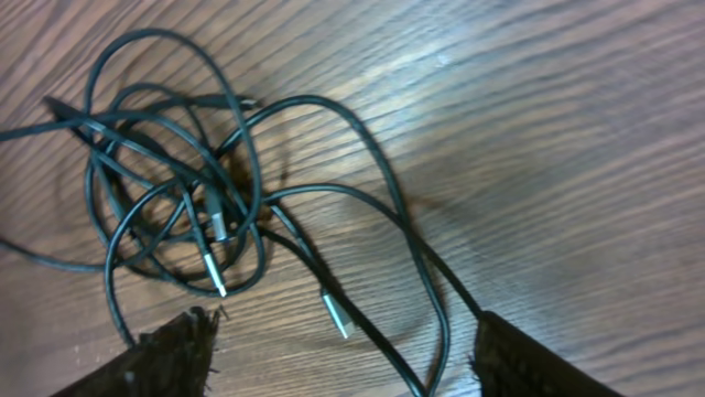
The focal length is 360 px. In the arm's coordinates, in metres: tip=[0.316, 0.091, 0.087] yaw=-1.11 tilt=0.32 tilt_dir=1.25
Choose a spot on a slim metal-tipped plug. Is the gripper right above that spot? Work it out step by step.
Slim metal-tipped plug: at (342, 319)
Spot straight below the gripper: (391, 227)
Offset right in the picture ≈ -0.025 m
Offset up in the picture ≈ -0.056 m
Picture right, in the arm's axes = (cos(yaw), sin(yaw)) = (cos(-1.11), sin(-1.11)) = (0.445, -0.896)
Picture up, in the arm's axes = (-sin(yaw), cos(yaw)) = (0.896, 0.445)
Move = offset right × picture right + offset up × picture up = -0.025 × (0.445, -0.896) + (-0.056) × (0.896, 0.445) = (-0.061, -0.003) m
Goal = tip + move = (0.316, 0.091) + (-0.061, -0.003) = (0.255, 0.088) m
Length of the move = √((-0.061)² + (-0.003)²) = 0.061 m
Lined up (within 0.02 m)? 0.061 ≥ 0.02, so no
